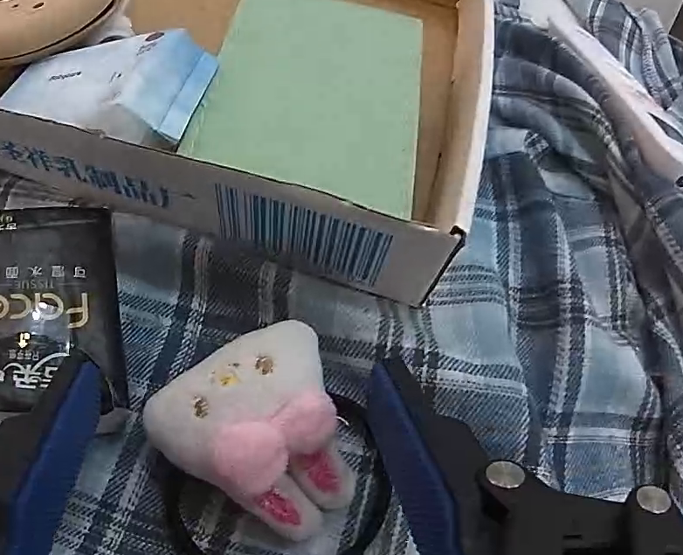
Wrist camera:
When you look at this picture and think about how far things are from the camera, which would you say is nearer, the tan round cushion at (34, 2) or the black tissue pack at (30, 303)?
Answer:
The black tissue pack
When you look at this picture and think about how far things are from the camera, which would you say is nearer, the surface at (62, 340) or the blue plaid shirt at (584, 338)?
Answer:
The surface at (62, 340)
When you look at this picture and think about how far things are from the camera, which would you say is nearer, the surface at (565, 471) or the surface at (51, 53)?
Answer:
The surface at (565, 471)
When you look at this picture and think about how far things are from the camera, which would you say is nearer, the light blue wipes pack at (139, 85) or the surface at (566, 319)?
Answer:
The light blue wipes pack at (139, 85)
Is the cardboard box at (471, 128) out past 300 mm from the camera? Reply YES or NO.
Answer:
NO
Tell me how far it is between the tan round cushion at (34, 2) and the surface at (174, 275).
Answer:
~127 mm
